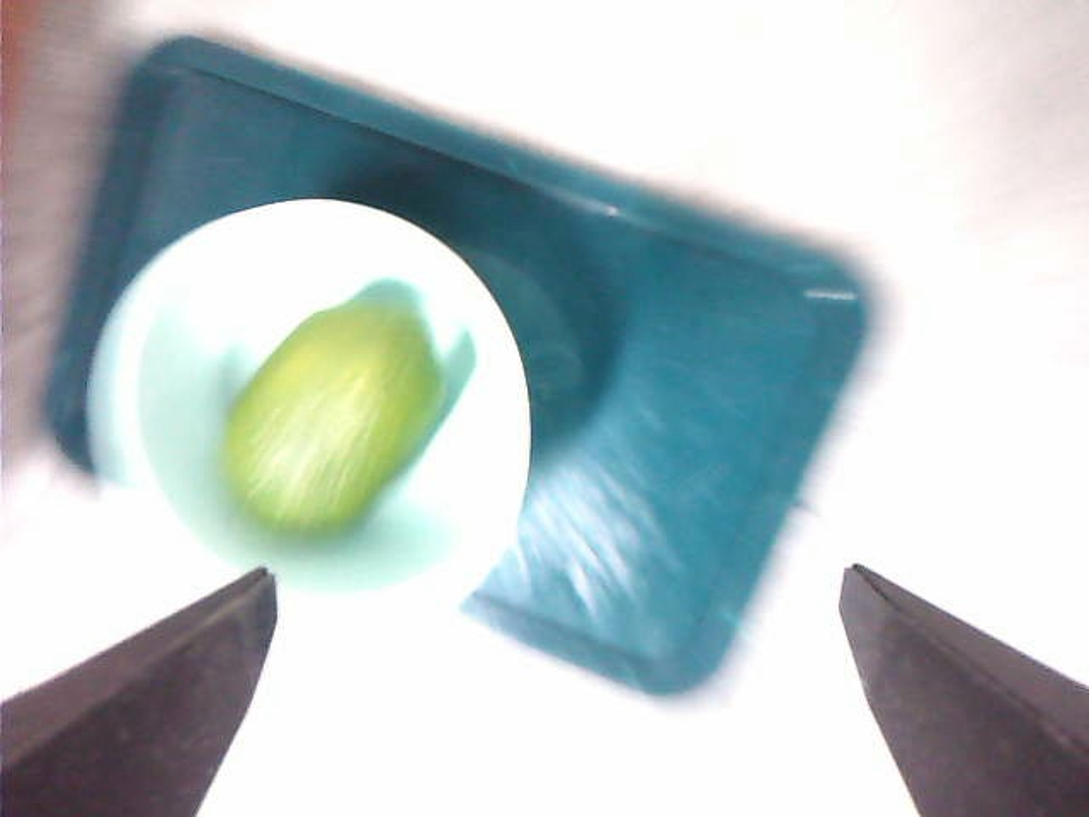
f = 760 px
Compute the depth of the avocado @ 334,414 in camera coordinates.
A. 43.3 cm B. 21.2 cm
B. 21.2 cm
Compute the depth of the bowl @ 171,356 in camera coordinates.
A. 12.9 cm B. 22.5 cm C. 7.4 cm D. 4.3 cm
B. 22.5 cm
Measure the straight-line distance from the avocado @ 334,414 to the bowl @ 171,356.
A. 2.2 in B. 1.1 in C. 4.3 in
A. 2.2 in
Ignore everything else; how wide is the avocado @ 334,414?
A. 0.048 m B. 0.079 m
A. 0.048 m
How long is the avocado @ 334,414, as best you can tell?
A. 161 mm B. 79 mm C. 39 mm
B. 79 mm
